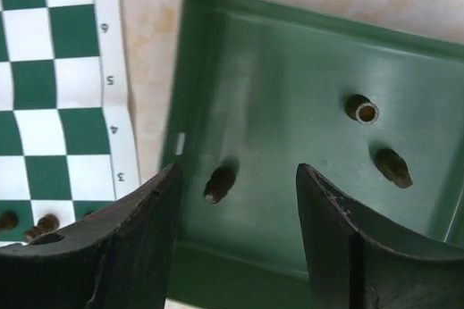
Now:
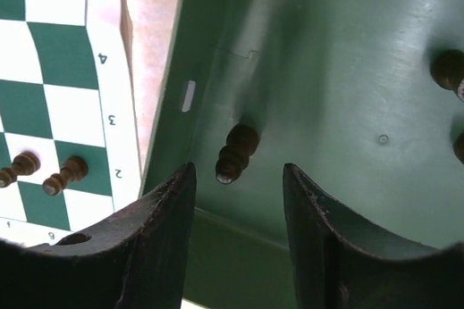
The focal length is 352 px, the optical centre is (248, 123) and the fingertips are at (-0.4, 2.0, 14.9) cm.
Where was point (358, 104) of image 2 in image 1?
[305, 141]
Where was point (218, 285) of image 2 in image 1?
[210, 293]
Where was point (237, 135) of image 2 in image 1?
[219, 172]
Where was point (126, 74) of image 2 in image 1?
[132, 139]
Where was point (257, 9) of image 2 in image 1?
[224, 84]
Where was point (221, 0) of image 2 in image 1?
[198, 79]
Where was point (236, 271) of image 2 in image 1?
[224, 283]
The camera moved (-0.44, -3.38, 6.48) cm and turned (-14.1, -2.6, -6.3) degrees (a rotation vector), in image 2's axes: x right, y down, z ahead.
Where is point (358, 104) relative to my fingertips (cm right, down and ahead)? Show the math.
Match in image 1: (305, 141)
Lens distortion: small
With the camera's turn undone = (305, 141) rotated by (14.1, 2.6, 6.3) degrees = (325, 61)
Shift in y = 61 - 104 = -43 px
Pixels from centre = 61 - 123 = -62 px
Depth = (focal length × move down - pixels from centre × move ahead) / shift = (352 × (-3.38) - (-62) × 6.48) / (-43) = (-1189.76 - (-401.76)) / (-43) = -788 / (-43) = 18.3 cm
Right of the camera = (x - centre x) × depth / focal length = (358 - 248) × 18.3 / 352 = 5.7 cm
Down from the camera = (y - centre y) × depth / focal length = (104 - 123) × 18.3 / 352 = -1.0 cm
Offset = (right, down, depth) - fingertips = (5.7, -1.0, 18.3) - (-0.4, 2.0, 14.9) = (6.1, -3.0, 3.4) cm
Is that point where the fingertips would close? no
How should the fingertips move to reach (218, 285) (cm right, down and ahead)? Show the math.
Match in image 1: (210, 293)
Lens distortion: small
With the camera's turn undone = (210, 293) rotated by (14.1, 2.6, 6.3) degrees = (216, 192)
Shift in y = 192 - 285 = -93 px
Pixels from centre = 192 - 123 = 69 px
Depth = (focal length × move down - pixels from centre × move ahead) / shift = (352 × (-3.38) - 69 × 6.48) / (-93) = (-1189.76 - 447.12) / (-93) = -1636.88 / (-93) = 17.6 cm
Right of the camera = (x - centre x) × depth / focal length = (218 - 248) × 17.6 / 352 = -1.5 cm
Down from the camera = (y - centre y) × depth / focal length = (285 - 123) × 17.6 / 352 = 8.1 cm
Offset = (right, down, depth) - fingertips = (-1.5, 8.1, 17.6) - (-0.4, 2.0, 14.9) = (-1.1, 6.1, 2.7) cm
Is that point where the fingertips would close? no
